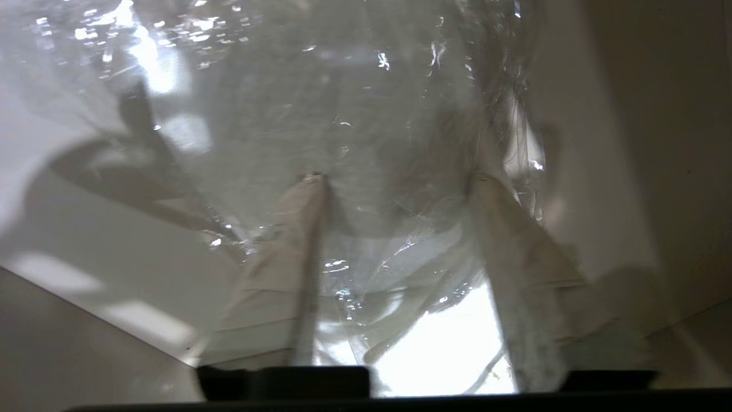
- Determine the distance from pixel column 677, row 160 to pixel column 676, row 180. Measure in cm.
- 1.2 cm
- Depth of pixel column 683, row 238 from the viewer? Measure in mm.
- 190 mm
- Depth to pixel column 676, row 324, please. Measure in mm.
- 222 mm
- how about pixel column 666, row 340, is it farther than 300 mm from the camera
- no
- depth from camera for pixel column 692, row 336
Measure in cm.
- 21.3 cm
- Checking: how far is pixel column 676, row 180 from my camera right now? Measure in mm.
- 171 mm
